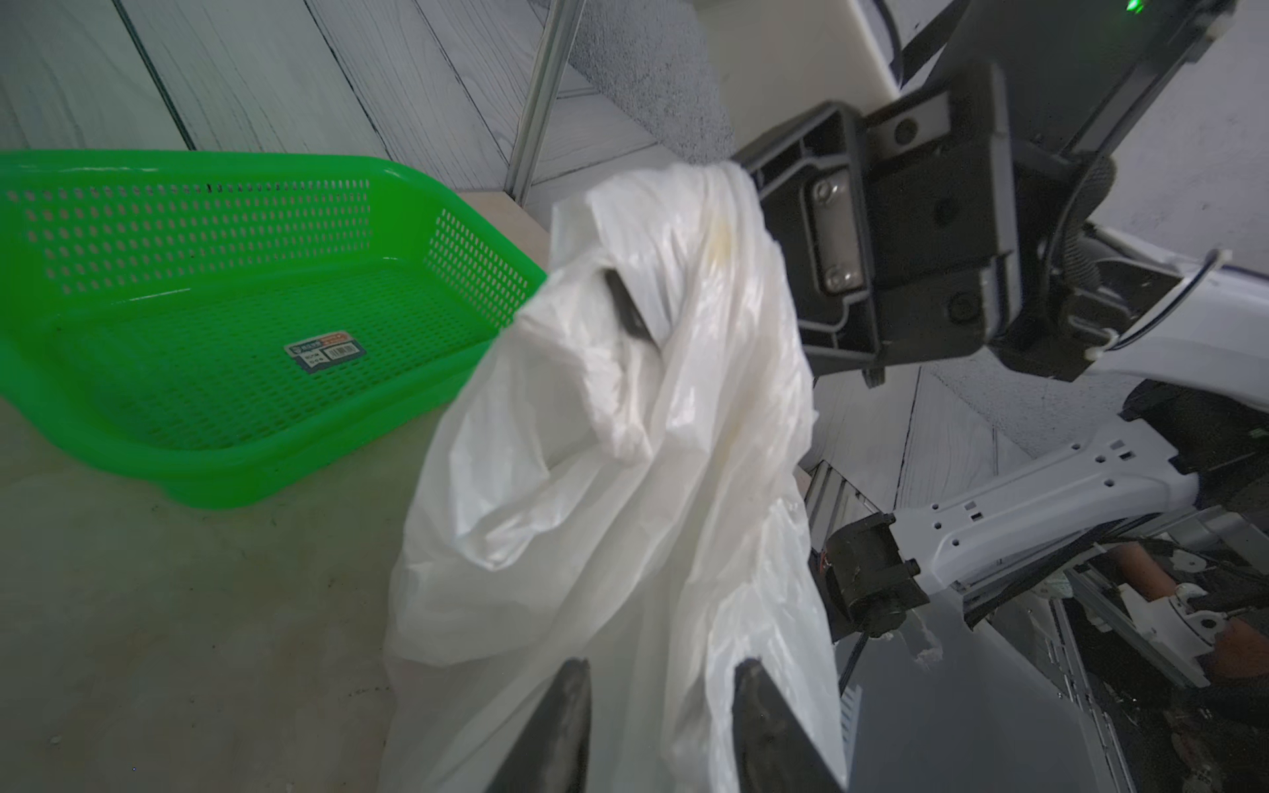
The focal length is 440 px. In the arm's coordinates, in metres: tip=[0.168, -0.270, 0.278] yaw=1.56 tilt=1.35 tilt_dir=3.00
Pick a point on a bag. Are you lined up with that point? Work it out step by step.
Bag: pixel (605, 524)
Going straight down, the gripper lands at: (650, 671)
Gap right in the image ≈ -0.018 m
Gap up in the image ≈ 0.019 m
Image right, in the arm's axes = (cos(yaw), sin(yaw)) = (cos(1.56), sin(1.56)) = (0.011, 1.000)
Image up, in the arm's axes = (-sin(yaw), cos(yaw)) = (-1.000, 0.011)
Move = gap right · image right + gap up · image up = -0.018 · (0.011, 1.000) + 0.019 · (-1.000, 0.011) = (-0.019, -0.018) m
Target = tip + move = (0.168, -0.270) + (-0.019, -0.018) = (0.149, -0.288) m
Distance to move = √((-0.019)² + (-0.018)²) = 0.026 m
Lined up (within 0.02 m)? 0.026 ≥ 0.02, so no
